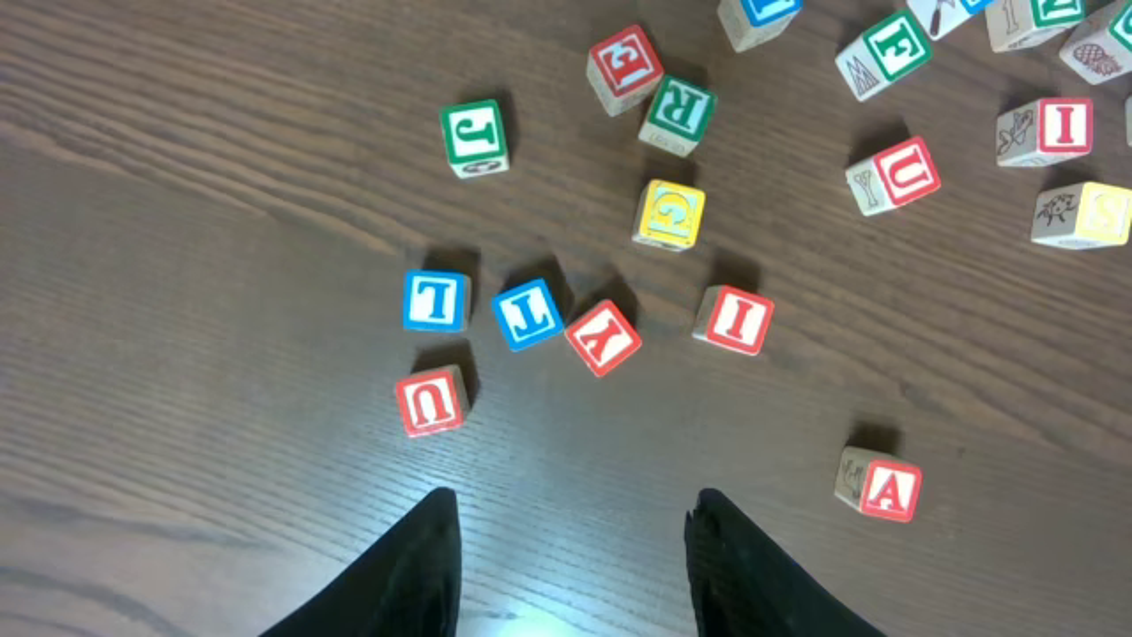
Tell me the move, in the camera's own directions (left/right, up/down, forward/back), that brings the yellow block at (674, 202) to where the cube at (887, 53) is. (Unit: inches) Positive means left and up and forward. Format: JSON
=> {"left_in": -4.5, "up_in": 3.2, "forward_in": 0.1}
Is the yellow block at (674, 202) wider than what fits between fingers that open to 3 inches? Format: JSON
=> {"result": false}
